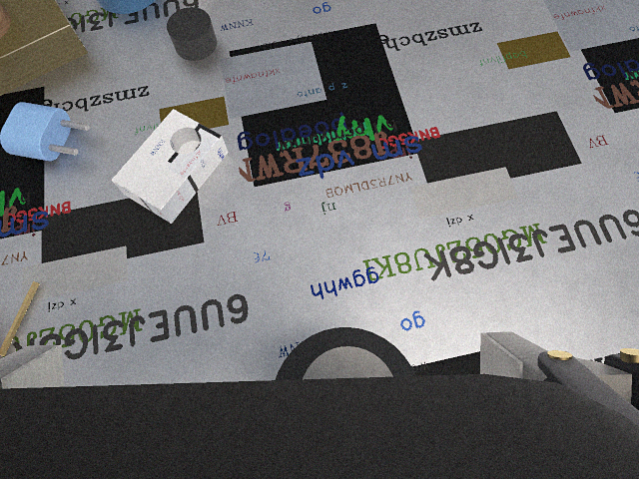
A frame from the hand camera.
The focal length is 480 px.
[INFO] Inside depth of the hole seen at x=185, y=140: 0.6 inches
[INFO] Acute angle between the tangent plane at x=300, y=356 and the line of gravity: 33 degrees
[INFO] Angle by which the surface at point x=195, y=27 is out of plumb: 90 degrees
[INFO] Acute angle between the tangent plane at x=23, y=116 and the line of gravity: 90 degrees
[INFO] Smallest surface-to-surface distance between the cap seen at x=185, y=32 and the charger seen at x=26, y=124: 3.2 inches
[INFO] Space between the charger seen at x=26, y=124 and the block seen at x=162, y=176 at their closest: 1.5 inches
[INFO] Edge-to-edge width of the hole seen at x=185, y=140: 0.8 inches
